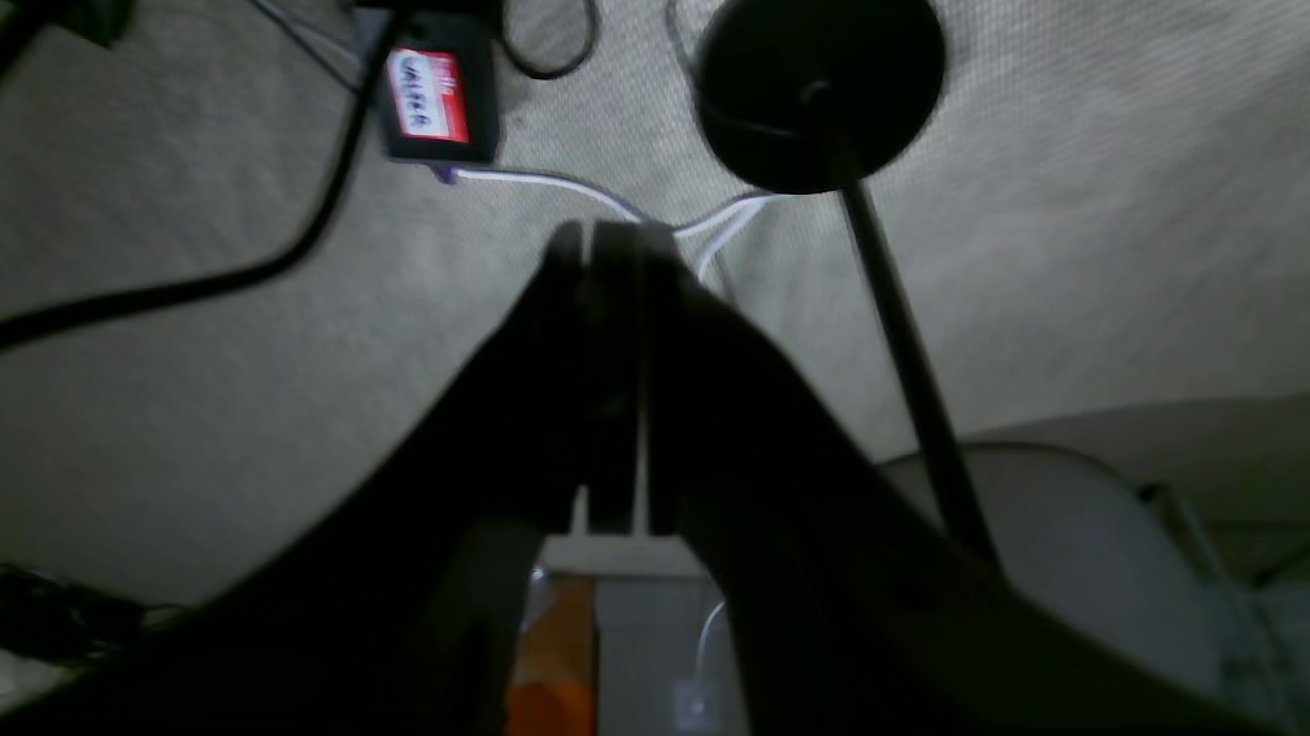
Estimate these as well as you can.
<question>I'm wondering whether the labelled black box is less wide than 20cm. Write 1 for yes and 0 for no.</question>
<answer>1</answer>
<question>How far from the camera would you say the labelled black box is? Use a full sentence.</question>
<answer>The labelled black box has a depth from the camera of 56.6cm.</answer>
